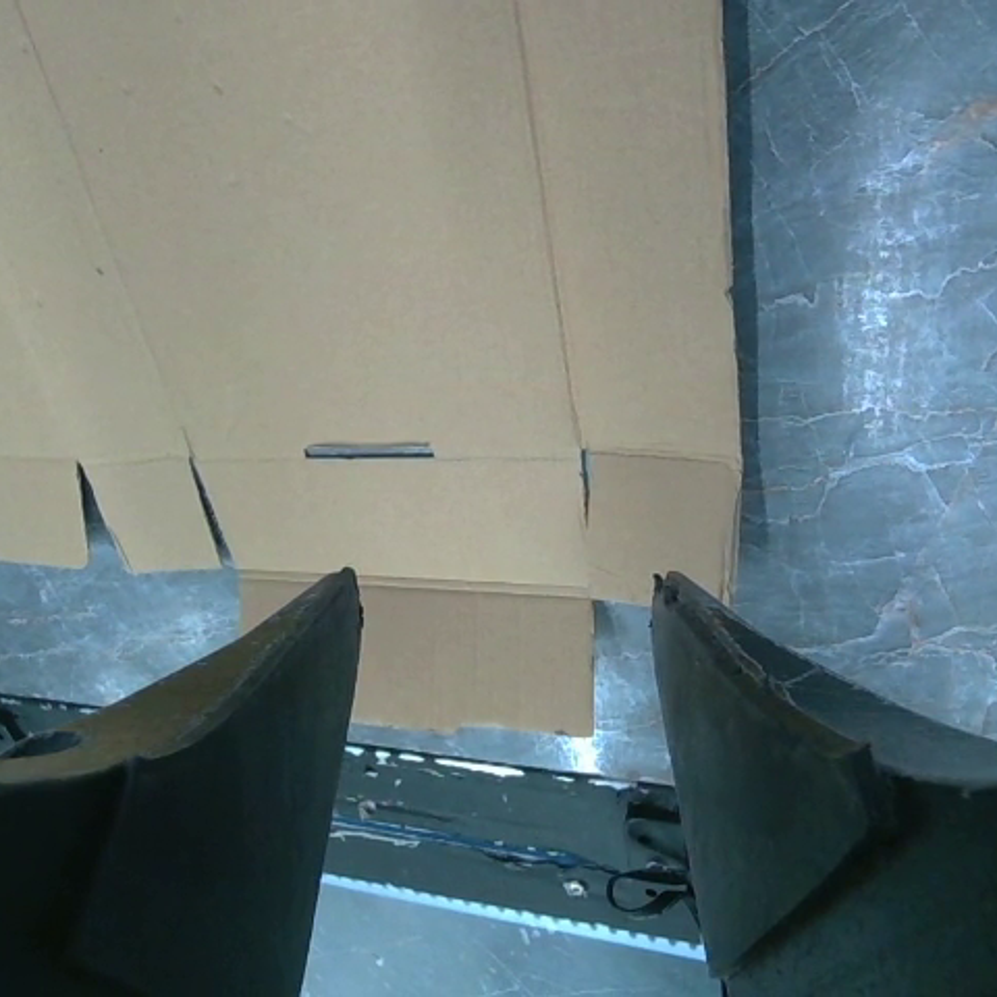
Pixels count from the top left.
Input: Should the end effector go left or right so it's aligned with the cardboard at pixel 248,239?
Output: left
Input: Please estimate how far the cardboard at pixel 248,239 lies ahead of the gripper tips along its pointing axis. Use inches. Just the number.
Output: 7.2
